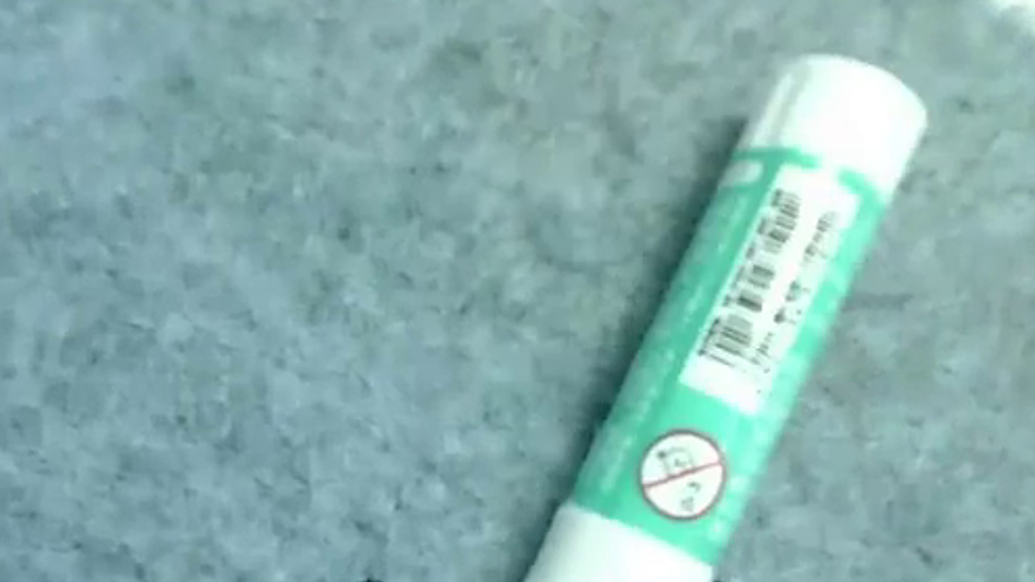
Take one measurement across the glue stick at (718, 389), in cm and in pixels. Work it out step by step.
Actual span ≈ 1.9 cm
Edge pixels: (639, 351), (784, 421)
Span in pixels = sqrt((784 - 639)^2 + (421 - 351)^2) = 161 px
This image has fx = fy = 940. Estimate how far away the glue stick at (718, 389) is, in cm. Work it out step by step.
Depth = focal length * actual span / span in pixels = 940 * 1.9 / 161 = 11.1 cm
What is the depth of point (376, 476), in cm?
12.2
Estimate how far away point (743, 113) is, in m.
0.126
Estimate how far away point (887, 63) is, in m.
0.127
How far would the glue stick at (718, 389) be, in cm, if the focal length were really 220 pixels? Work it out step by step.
Depth = focal length * actual span / span in pixels = 220 * 1.9 / 161 = 2.6 cm
